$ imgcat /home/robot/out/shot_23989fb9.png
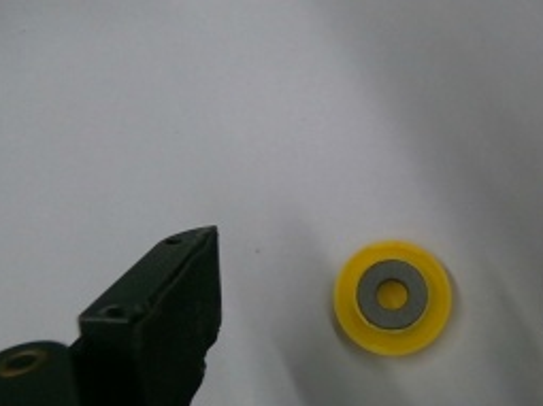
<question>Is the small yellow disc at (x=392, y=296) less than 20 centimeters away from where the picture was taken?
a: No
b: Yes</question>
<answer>b</answer>
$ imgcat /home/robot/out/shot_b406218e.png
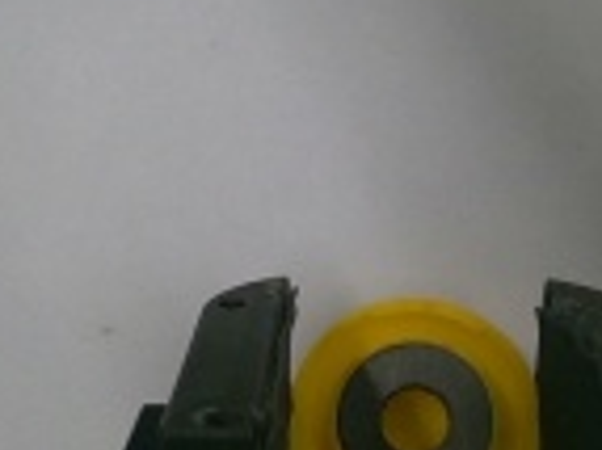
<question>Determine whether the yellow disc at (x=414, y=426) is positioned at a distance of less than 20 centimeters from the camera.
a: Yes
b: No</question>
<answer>a</answer>
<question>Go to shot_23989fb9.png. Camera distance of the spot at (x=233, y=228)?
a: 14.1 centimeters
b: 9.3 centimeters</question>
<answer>a</answer>
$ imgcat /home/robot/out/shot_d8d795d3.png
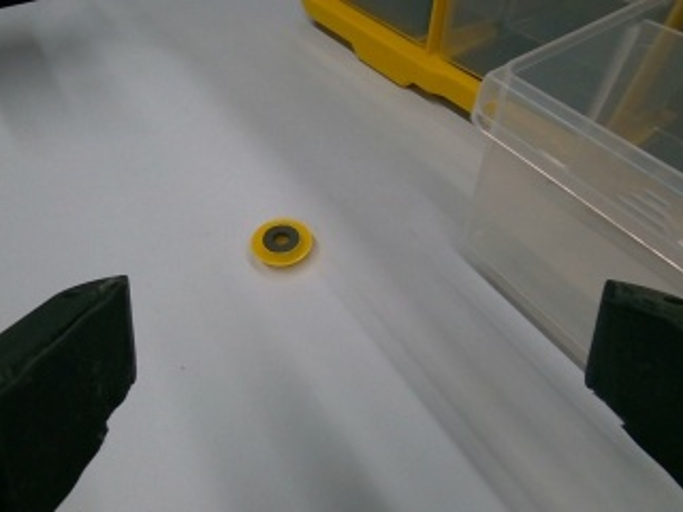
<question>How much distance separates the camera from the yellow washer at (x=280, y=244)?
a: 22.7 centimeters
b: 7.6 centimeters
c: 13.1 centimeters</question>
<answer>a</answer>
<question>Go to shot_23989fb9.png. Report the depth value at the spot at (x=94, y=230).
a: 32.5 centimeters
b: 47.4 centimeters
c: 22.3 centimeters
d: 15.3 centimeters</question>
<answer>d</answer>
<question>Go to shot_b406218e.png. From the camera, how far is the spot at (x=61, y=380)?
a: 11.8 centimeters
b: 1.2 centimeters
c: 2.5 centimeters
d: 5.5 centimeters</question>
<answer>a</answer>
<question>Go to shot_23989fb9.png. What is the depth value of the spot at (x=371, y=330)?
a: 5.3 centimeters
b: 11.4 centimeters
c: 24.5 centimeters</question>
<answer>b</answer>
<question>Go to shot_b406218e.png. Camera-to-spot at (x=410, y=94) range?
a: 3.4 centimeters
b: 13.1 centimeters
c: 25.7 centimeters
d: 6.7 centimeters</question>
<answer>b</answer>
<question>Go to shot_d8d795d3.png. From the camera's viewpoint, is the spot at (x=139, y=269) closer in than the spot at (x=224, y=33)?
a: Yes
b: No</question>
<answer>a</answer>
